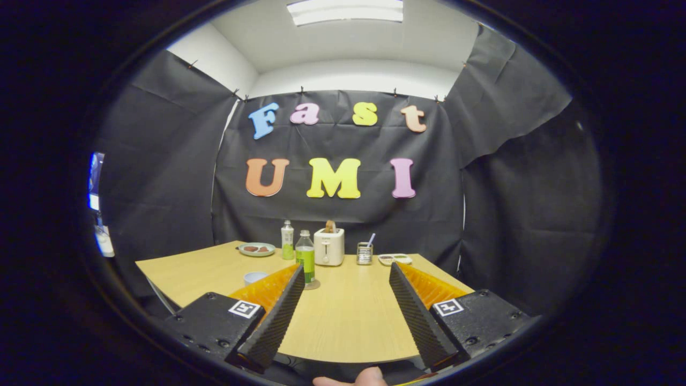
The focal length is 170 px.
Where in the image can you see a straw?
[372, 238]

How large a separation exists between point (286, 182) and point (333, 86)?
1.06 meters

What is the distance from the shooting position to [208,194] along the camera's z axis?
98.2cm

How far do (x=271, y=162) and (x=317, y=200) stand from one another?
1.508 feet

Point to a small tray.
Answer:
(395, 259)

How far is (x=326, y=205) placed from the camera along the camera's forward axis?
1066 millimetres

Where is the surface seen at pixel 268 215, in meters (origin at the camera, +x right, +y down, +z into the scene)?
(-0.520, 0.141, 1.047)

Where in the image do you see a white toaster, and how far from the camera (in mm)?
(328, 246), 729 mm

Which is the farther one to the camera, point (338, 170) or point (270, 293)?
point (338, 170)

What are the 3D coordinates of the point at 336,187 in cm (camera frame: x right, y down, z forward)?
(-6.9, -6.6, 108.3)

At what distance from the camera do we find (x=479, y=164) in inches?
30.59

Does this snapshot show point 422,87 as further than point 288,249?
Yes

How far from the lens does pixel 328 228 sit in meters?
0.83

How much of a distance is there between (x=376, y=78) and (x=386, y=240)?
1.61 m

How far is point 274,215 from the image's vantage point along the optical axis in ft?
3.44

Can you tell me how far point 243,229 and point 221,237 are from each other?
0.795ft

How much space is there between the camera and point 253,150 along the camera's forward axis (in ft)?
3.66

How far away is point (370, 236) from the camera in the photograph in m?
1.03

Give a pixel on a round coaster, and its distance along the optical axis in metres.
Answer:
(312, 285), 0.495 metres

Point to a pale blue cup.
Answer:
(253,277)

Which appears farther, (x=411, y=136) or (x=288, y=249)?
(x=411, y=136)

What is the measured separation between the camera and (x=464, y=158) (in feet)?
3.07

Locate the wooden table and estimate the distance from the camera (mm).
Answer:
(348, 316), 320 mm
